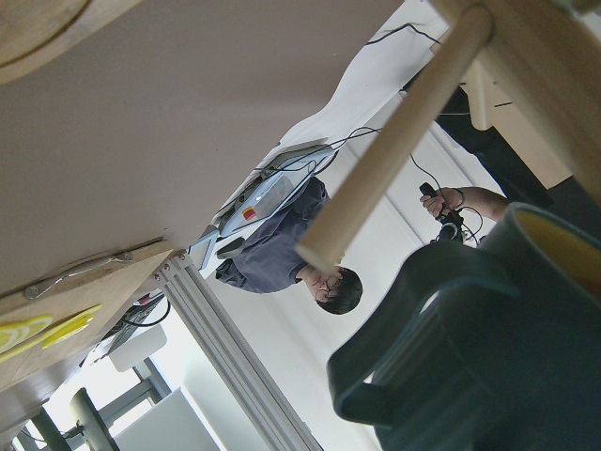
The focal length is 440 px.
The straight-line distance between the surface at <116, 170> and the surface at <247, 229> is 42 inches.
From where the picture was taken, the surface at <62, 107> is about 9 inches away.
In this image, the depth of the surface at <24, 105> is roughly 8 inches.
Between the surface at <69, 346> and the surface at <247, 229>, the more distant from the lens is the surface at <247, 229>.
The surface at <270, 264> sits 72 inches from the camera.
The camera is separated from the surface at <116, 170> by 13 inches.
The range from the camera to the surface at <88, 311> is 21 inches.
